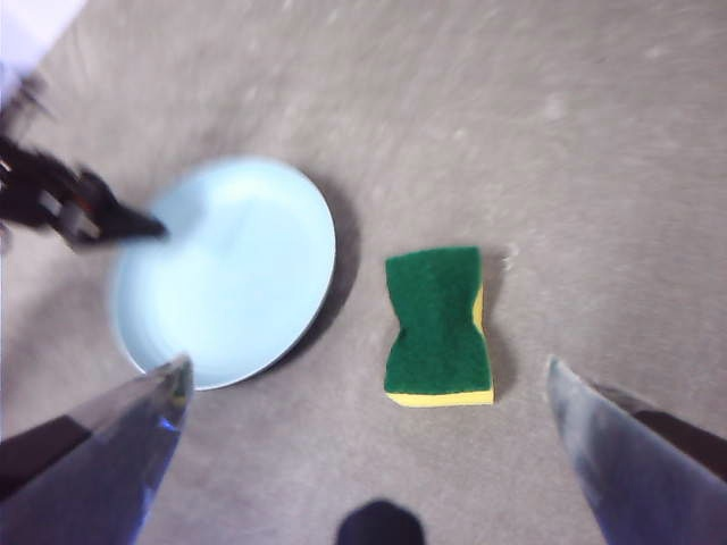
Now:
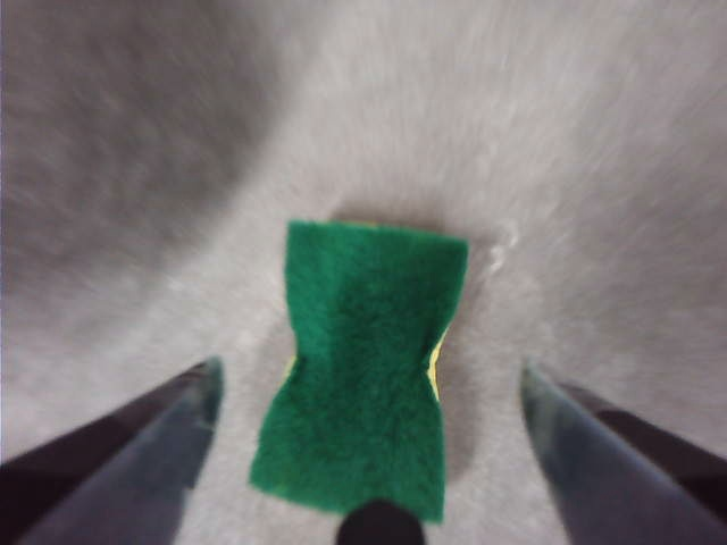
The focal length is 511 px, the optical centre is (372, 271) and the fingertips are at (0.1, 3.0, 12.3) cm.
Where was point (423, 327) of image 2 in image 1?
[462, 295]
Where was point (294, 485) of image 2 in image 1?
[408, 383]
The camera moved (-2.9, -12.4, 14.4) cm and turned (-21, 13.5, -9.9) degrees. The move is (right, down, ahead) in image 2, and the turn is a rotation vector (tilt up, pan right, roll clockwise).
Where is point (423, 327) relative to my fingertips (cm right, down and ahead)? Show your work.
Match in image 1: (462, 295)
Lens distortion: small
Without the rotation = (462, 295) rotated by (21, -13.5, 9.9) degrees = (352, 108)
Disparity in y = 108 − 327 = -219 px
Pixels from centre = 108 − 271 = -163 px
Depth = (focal length × move down − pixels from centre × move ahead) / disparity = (511 × (-12.4) − (-163) × 14.4) / (-219) = (-6336.4 − (-2347.2)) / (-219) = -3989.2 / (-219) = 18.2 cm
Right of the camera = (x − centre x) × depth / focal length = (423 − 372) × 18.2 / 511 = 1.8 cm
Down from the camera = (y − centre y) × depth / focal length = (327 − 271) × 18.2 / 511 = 2.0 cm
From the fingertips = (right, down, depth) − fingertips = (1.8, 2.0, 18.2) − (0.1, 3.0, 12.3) = (1.7, -1.0, 5.9) cm
Between the fingers? no
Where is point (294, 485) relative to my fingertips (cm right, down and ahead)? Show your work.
Match in image 1: (408, 383)
Lens distortion: small
Without the rotation = (408, 383) rotated by (21, -13.5, 9.9) degrees = (283, 188)
Disparity in y = 188 − 485 = -297 px
Pixels from centre = 188 − 271 = -83 px
Depth = (focal length × move down − pixels from centre × move ahead) / disparity = (511 × (-12.4) − (-83) × 14.4) / (-297) = (-6336.4 − (-1195.2)) / (-297) = -5141.2 / (-297) = 17.3 cm
Right of the camera = (x − centre x) × depth / focal length = (294 − 372) × 17.3 / 511 = -2.6 cm
Down from the camera = (y − centre y) × depth / focal length = (485 − 271) × 17.3 / 511 = 7.2 cm
From the fingertips = (right, down, depth) − fingertips = (-2.6, 7.2, 17.3) − (0.1, 3.0, 12.3) = (-2.7, 4.2, 5.0) cm
Between the fingers? no
